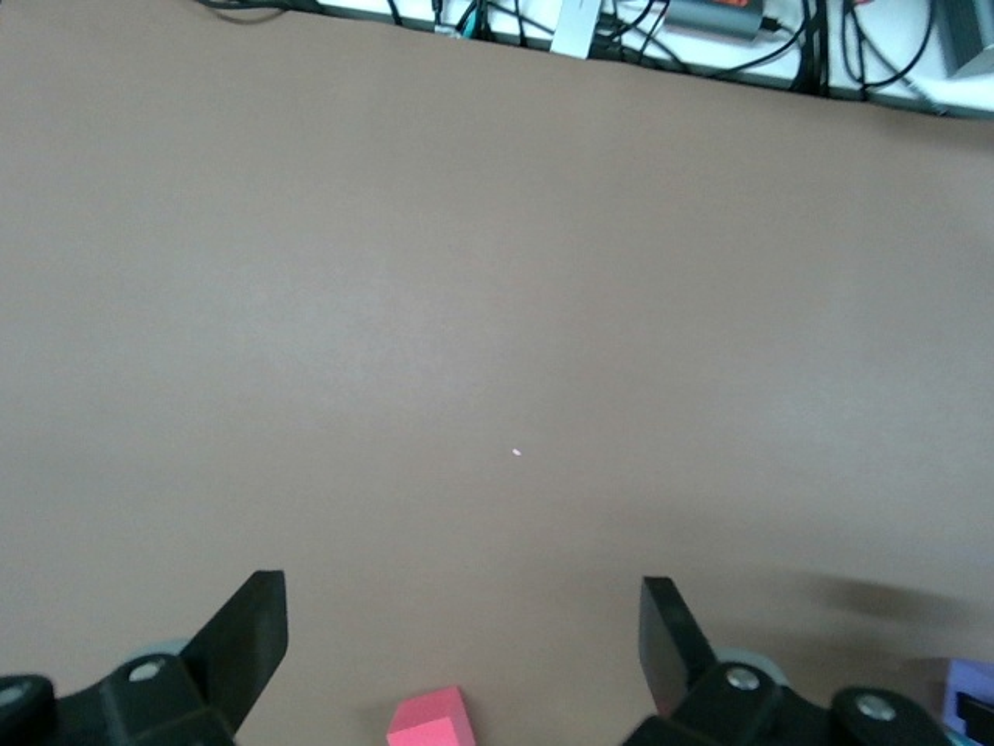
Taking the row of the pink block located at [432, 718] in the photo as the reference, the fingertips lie above it.
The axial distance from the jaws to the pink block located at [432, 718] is 0.35 m.
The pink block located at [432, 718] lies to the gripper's left.
